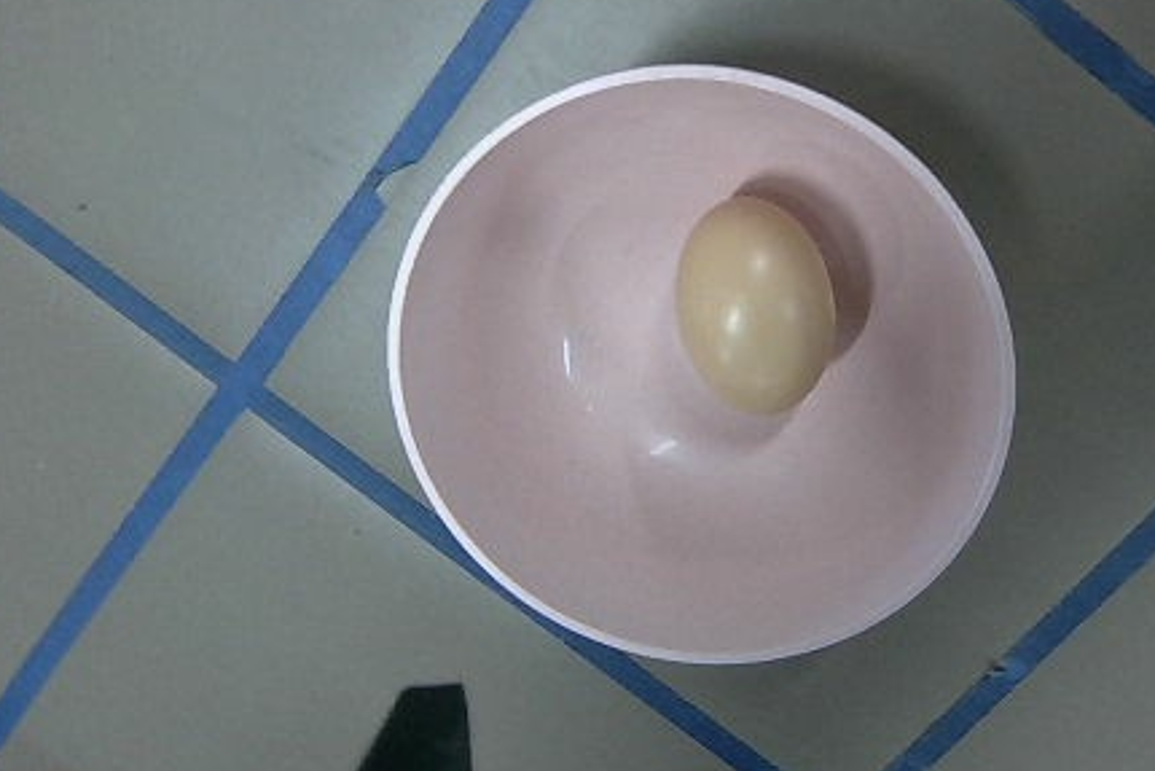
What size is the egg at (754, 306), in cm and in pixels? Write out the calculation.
Real size ≈ 5.7 cm
Edge pixels: (754, 197), (754, 412)
Apparent size = 412 - 197 = 215 px
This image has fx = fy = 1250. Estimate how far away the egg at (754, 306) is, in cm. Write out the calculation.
Distance from the camera = focal length × real size / apparent size = 1250 × 5.7 / 215 = 33.1 cm
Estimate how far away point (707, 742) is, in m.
0.402
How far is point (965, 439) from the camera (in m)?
0.302
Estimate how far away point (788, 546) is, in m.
0.338
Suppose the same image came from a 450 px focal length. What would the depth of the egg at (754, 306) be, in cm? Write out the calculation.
Distance from the camera = focal length × real size / apparent size = 450 × 5.7 / 215 = 11.9 cm
